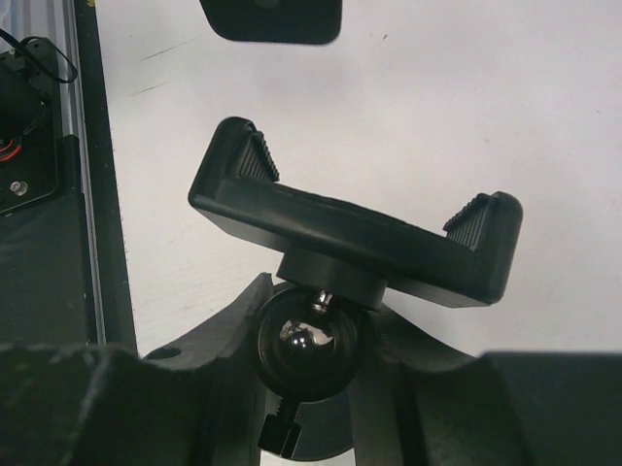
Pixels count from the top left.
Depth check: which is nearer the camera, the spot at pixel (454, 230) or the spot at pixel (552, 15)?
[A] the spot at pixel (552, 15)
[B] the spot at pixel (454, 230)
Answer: B
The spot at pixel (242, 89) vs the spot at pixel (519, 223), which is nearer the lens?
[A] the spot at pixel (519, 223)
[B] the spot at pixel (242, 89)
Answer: A
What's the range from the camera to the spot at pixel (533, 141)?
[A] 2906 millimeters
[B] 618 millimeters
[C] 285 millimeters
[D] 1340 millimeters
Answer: C
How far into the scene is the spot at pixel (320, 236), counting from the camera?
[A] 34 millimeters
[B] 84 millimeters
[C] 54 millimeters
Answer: B
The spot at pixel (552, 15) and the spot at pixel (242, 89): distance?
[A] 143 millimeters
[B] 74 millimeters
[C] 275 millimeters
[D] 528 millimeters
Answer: C
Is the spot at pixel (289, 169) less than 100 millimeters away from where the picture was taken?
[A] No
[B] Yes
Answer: A
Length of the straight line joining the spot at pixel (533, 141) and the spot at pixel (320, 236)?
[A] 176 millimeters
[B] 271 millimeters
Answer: B
